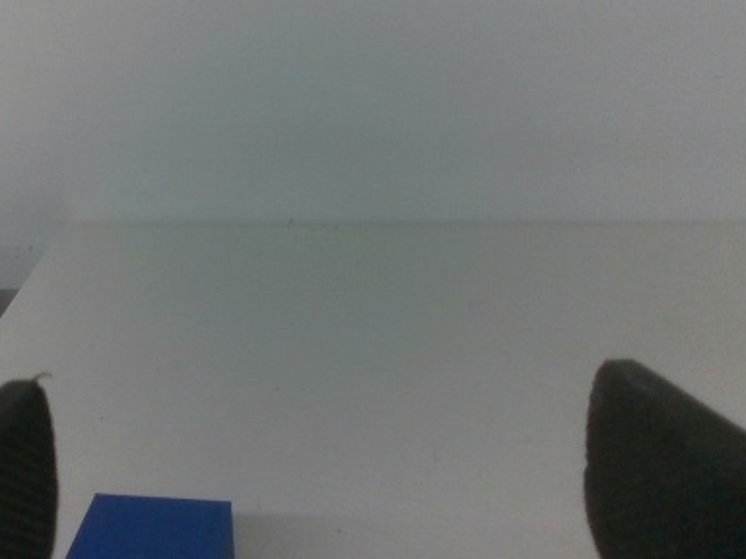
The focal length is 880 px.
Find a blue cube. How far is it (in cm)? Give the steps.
Location: (138, 526)
Endpoints: (82, 526), (232, 526)
Apparent size = 232 - 82 = 150 px
True size ≈ 5.3 cm
Distance from the camera = focal length × true size / apparent size = 880 × 5.3 / 150 = 31.1 cm
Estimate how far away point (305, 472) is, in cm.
40.9
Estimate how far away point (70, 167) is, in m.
0.653
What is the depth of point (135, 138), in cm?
64.0
